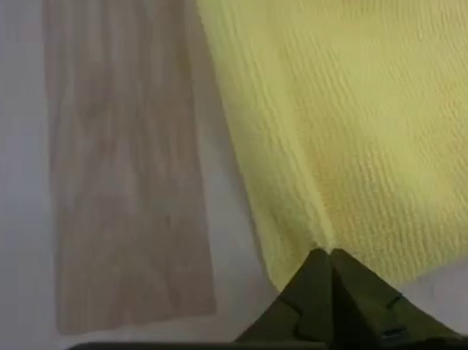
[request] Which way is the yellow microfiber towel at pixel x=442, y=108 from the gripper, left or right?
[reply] Right
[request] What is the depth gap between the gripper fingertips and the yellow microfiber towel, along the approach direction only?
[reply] Approx. 3.1 cm
